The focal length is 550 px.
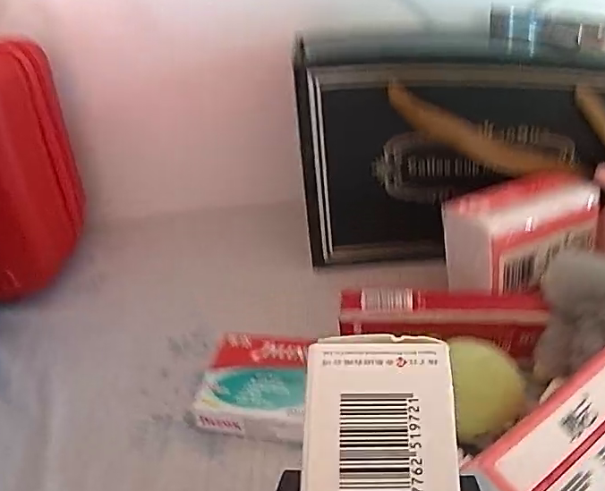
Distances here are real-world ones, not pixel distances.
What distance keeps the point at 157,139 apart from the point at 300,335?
0.883 ft

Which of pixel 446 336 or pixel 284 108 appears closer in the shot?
pixel 446 336

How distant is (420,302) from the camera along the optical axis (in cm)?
34.4

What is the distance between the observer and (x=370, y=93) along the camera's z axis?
38.0 cm

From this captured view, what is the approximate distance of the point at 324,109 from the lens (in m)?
0.388

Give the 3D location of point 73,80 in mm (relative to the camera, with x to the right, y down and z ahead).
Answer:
(-231, -173, 505)

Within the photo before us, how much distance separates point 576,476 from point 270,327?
0.251m

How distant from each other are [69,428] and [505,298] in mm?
305

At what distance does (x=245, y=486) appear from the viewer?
0.289 m

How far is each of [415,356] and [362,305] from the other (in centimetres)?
23.7

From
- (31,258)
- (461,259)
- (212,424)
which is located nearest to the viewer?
(212,424)

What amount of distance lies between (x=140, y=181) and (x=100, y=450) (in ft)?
1.032

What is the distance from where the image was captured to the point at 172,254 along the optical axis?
511mm

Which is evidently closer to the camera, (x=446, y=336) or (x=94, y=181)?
(x=446, y=336)

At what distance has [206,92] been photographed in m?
0.514

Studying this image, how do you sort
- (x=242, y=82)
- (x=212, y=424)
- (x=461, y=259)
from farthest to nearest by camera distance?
(x=242, y=82), (x=461, y=259), (x=212, y=424)

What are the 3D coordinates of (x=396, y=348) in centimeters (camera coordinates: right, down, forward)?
(2.0, 2.2, 11.6)

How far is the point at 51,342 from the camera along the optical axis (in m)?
0.421

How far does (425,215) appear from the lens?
43.2 centimetres

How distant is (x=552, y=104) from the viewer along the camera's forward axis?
0.374 metres

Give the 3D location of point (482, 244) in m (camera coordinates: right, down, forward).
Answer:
(0.115, -0.003, 0.341)

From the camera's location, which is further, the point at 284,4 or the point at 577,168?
the point at 284,4

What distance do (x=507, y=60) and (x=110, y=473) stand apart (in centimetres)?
38.6
